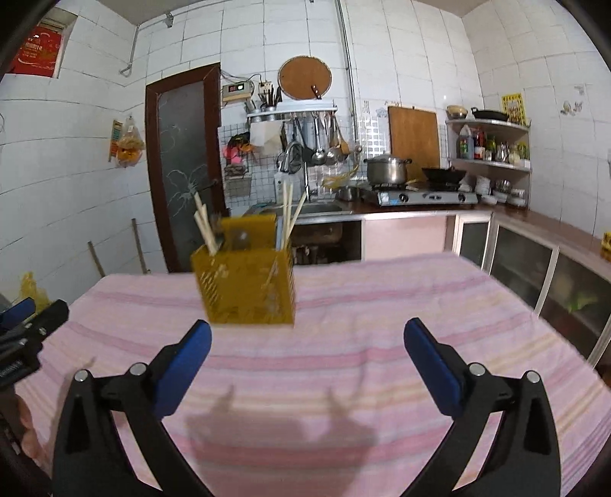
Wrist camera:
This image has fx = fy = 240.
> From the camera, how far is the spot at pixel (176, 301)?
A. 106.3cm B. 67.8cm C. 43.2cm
C
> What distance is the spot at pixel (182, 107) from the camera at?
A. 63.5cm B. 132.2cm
B
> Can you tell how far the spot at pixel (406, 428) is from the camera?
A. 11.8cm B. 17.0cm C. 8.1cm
B
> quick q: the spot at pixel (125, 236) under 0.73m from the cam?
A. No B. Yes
A
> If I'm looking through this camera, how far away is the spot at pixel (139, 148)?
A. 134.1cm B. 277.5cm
A
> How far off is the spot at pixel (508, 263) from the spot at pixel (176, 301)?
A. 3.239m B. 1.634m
B
